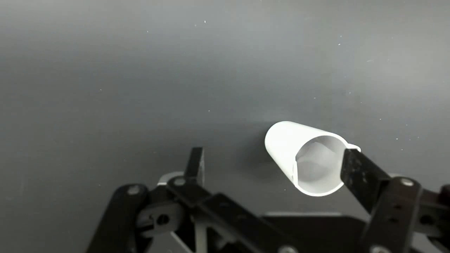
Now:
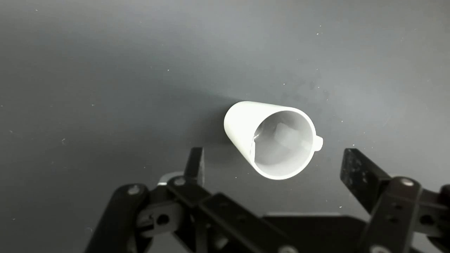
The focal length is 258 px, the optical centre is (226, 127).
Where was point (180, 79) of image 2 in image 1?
[220, 115]
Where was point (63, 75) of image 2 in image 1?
[128, 131]
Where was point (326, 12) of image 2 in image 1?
[346, 24]
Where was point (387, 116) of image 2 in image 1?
[429, 108]
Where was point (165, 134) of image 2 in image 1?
[215, 163]
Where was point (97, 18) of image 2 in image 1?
[147, 80]
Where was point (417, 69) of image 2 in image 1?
out of view
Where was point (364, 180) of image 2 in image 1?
on the gripper
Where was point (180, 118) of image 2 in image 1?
[225, 147]
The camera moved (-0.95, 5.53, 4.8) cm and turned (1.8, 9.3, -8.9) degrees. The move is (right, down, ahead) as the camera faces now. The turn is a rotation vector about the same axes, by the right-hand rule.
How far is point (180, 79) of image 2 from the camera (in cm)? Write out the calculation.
Match in image 1: (220, 115)
Lens distortion: small
Without the rotation = (220, 115) rotated by (-1.8, -9.3, 8.9) degrees = (179, 119)
Parallax in y = 119 - 79 = 40 px
Pixels from centre = 119 - 127 = -8 px
Depth = (focal length · move down - pixels from centre · move ahead) / parallax = (258 · 5.53 - (-8) · 4.8) / 40 = (1426.74 - (-38.4)) / 40 = 1465.14 / 40 = 36.6 cm
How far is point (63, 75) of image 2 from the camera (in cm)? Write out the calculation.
Match in image 1: (128, 131)
Lens distortion: small
Without the rotation = (128, 131) rotated by (-1.8, -9.3, 8.9) degrees = (77, 120)
Parallax in y = 120 - 75 = 45 px
Pixels from centre = 120 - 127 = -7 px
Depth = (focal length · move down - pixels from centre · move ahead) / parallax = (258 · 5.53 - (-7) · 4.8) / 45 = (1426.74 - (-33.6)) / 45 = 1460.34 / 45 = 32.5 cm
